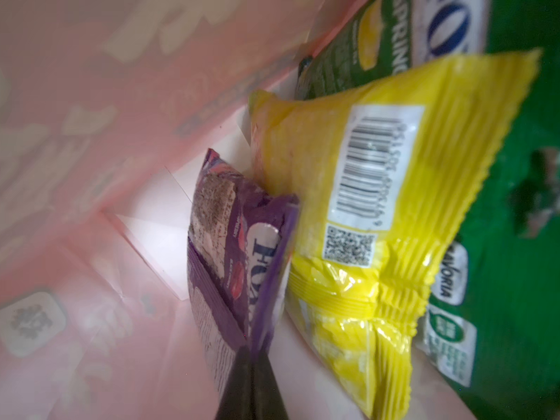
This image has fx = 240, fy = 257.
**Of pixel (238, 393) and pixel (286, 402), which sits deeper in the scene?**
pixel (286, 402)

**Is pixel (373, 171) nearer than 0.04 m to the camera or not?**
no

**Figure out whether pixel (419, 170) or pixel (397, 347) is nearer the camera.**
pixel (419, 170)

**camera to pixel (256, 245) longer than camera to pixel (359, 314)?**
no

